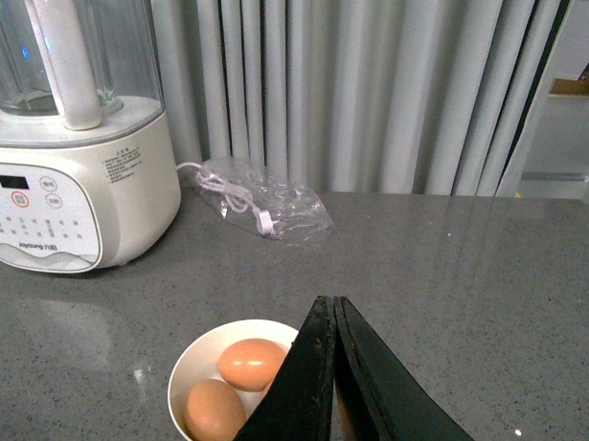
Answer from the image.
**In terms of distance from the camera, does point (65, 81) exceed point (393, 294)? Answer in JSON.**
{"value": false}

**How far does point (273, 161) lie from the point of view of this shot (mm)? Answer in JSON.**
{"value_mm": 661}

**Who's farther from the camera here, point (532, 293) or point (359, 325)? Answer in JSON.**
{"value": "point (532, 293)"}

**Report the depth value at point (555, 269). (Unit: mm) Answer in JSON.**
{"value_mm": 488}

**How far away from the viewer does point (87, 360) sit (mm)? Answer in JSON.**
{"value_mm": 353}

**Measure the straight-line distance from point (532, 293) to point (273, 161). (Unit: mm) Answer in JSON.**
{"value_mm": 426}

